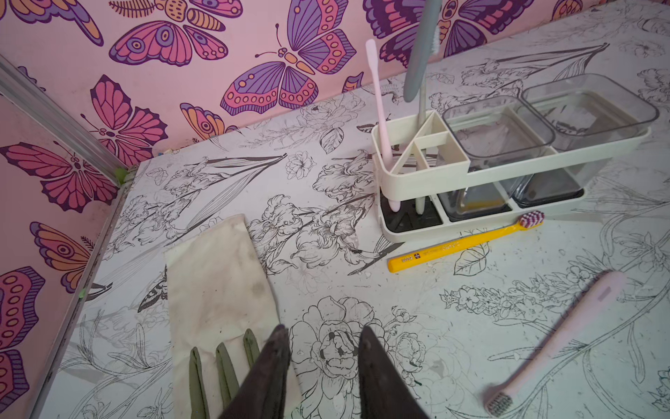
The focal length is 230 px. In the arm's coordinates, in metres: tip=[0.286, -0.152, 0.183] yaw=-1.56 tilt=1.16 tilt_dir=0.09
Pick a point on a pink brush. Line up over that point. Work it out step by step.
Pink brush: at (378, 102)
Where the gripper would land: (357, 379)
Error right in the image ~ 0.052 m
Error up in the image ~ 0.205 m
Image right, in the arm's axes = (cos(yaw), sin(yaw)) = (cos(-1.56), sin(-1.56)) = (0.011, -1.000)
Image up, in the arm's axes = (-sin(yaw), cos(yaw)) = (1.000, 0.011)
Move = error right * image right + error up * image up = 0.052 * (0.011, -1.000) + 0.205 * (1.000, 0.011) = (0.206, -0.050) m
Goal = tip + move = (0.286, -0.152) + (0.206, -0.050) = (0.492, -0.202) m
Length of the move = sqrt(0.206**2 + (-0.050)**2) = 0.212 m
Lined up before moving (within 0.02 m)? 0.212 >= 0.02, so no
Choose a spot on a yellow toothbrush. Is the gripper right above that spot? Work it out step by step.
Yellow toothbrush: at (460, 245)
Where the gripper would land: (357, 379)
Error right in the image ~ 0.130 m
Error up in the image ~ 0.116 m
Image right, in the arm's axes = (cos(yaw), sin(yaw)) = (cos(-1.56), sin(-1.56)) = (0.011, -1.000)
Image up, in the arm's axes = (-sin(yaw), cos(yaw)) = (1.000, 0.011)
Move = error right * image right + error up * image up = 0.130 * (0.011, -1.000) + 0.116 * (1.000, 0.011) = (0.117, -0.129) m
Goal = tip + move = (0.286, -0.152) + (0.117, -0.129) = (0.403, -0.281) m
Length of the move = sqrt(0.117**2 + (-0.129)**2) = 0.174 m
Lined up (within 0.02 m)? 0.174 >= 0.02, so no
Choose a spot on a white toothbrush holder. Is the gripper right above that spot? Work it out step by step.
White toothbrush holder: at (543, 160)
Where the gripper would land: (357, 379)
Error right in the image ~ 0.185 m
Error up in the image ~ 0.137 m
Image right, in the arm's axes = (cos(yaw), sin(yaw)) = (cos(-1.56), sin(-1.56)) = (0.011, -1.000)
Image up, in the arm's axes = (-sin(yaw), cos(yaw)) = (1.000, 0.011)
Move = error right * image right + error up * image up = 0.185 * (0.011, -1.000) + 0.137 * (1.000, 0.011) = (0.139, -0.183) m
Goal = tip + move = (0.286, -0.152) + (0.139, -0.183) = (0.425, -0.335) m
Length of the move = sqrt(0.139**2 + (-0.183)**2) = 0.230 m
Lined up (within 0.02 m)? 0.230 >= 0.02, so no
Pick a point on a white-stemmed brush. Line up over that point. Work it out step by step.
White-stemmed brush: at (422, 105)
Where the gripper would land: (357, 379)
Error right in the image ~ 0.100 m
Error up in the image ~ 0.213 m
Image right, in the arm's axes = (cos(yaw), sin(yaw)) = (cos(-1.56), sin(-1.56)) = (0.011, -1.000)
Image up, in the arm's axes = (-sin(yaw), cos(yaw)) = (1.000, 0.011)
Move = error right * image right + error up * image up = 0.100 * (0.011, -1.000) + 0.213 * (1.000, 0.011) = (0.214, -0.098) m
Goal = tip + move = (0.286, -0.152) + (0.214, -0.098) = (0.500, -0.250) m
Length of the move = sqrt(0.214**2 + (-0.098)**2) = 0.235 m
Lined up before moving (within 0.02 m)? 0.235 >= 0.02, so no
